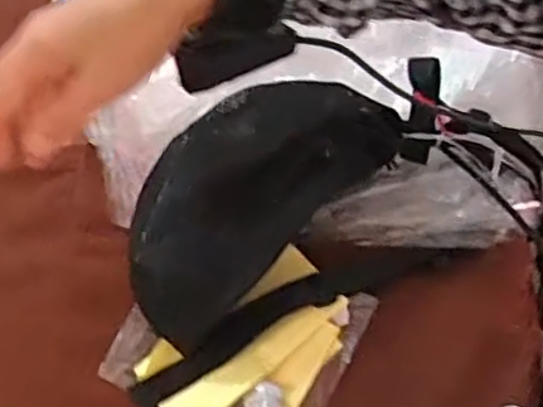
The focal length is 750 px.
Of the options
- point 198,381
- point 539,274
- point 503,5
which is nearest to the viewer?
point 503,5

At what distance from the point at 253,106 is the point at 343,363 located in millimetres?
228

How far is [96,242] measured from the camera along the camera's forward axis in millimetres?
661

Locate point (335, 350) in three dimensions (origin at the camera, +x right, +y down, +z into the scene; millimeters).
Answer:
(51, 118, 606)

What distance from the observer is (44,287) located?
2.169 feet

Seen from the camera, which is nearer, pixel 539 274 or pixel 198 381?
pixel 198 381

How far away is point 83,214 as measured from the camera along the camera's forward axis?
2.192 ft

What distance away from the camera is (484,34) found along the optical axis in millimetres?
408

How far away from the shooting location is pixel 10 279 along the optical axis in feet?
2.19

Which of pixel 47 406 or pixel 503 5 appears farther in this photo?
pixel 47 406

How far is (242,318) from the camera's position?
61.6cm

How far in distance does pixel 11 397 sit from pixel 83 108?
1.092ft

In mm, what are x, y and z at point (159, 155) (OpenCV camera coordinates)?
(-99, -42, 662)

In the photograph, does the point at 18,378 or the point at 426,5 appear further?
the point at 18,378

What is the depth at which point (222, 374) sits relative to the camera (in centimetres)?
59.9

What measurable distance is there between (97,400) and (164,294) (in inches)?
4.16

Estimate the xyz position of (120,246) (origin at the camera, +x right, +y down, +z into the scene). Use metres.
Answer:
(-0.132, 0.037, 0.654)

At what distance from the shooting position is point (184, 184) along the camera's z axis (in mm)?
638

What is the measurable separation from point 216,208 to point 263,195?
43 millimetres

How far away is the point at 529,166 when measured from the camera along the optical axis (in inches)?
25.91

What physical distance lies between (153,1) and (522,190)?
404 mm

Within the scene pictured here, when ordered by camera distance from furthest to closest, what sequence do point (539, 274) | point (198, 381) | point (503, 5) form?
point (539, 274) → point (198, 381) → point (503, 5)

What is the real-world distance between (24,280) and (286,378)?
25.1 cm
